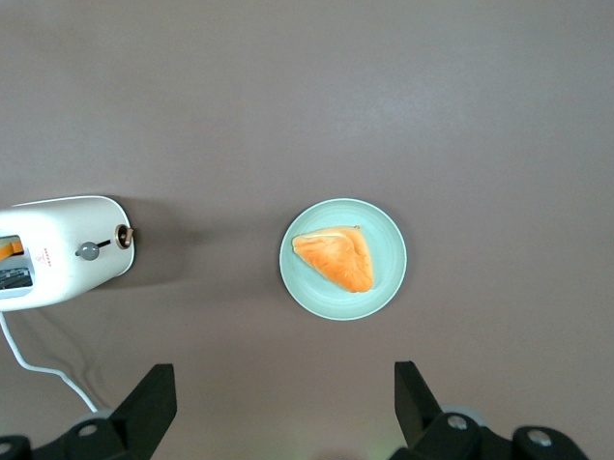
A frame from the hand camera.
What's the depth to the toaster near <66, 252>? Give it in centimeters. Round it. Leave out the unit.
47
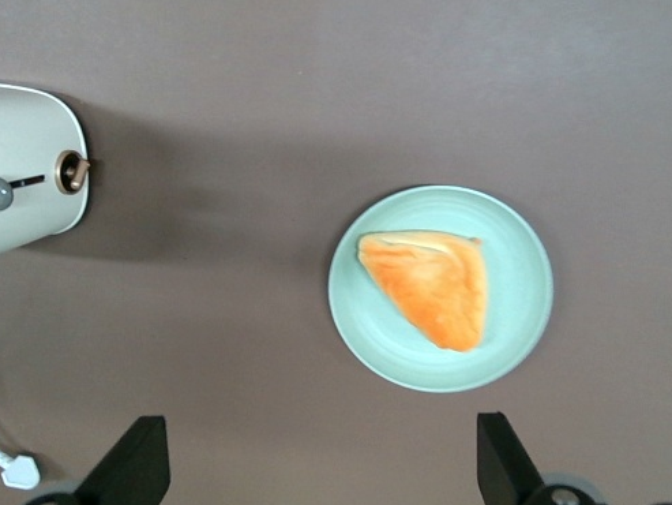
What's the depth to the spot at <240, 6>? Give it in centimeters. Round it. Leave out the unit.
45
